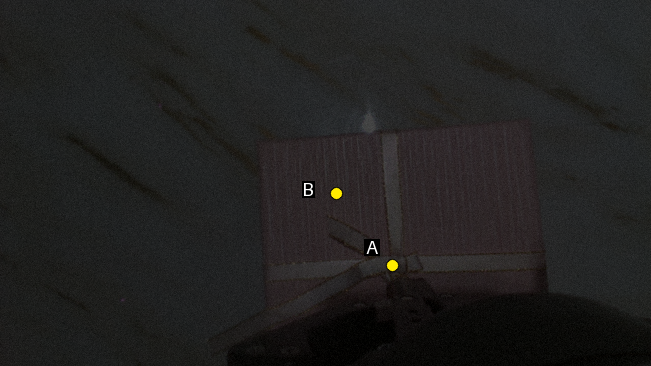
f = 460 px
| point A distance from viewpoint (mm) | 244 |
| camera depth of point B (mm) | 249 |
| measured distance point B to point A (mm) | 49 |
